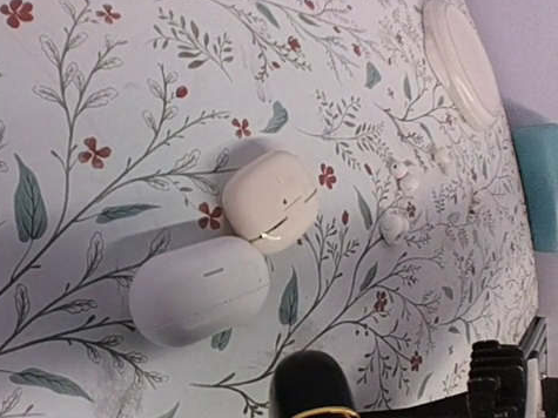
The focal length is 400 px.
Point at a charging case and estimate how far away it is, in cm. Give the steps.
Position in the image: (199, 290)
Opposite edges: (185, 248), (213, 334)
Size in pixels = sqrt((213 - 185)^2 + (334 - 248)^2) = 90 px
Real size ≈ 3.8 cm
Depth = focal length * real size / size in pixels = 400 * 3.8 / 90 = 16.9 cm
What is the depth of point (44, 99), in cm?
15.0
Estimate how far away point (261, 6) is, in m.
0.23
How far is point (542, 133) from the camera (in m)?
0.48
